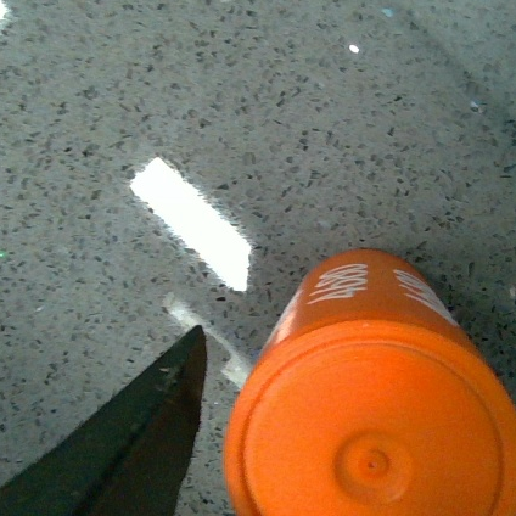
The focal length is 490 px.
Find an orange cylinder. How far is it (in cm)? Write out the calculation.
Position in the image: (374, 419)
Opposite edges: (246, 382), (500, 382)
Span in pixels = 500 - 246 = 254 px
True span ≈ 3.7 cm
Depth = focal length * true span / span in pixels = 490 * 3.7 / 254 = 7.1 cm
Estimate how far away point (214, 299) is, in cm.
15.1
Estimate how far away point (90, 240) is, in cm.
15.2
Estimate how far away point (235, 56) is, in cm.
14.4
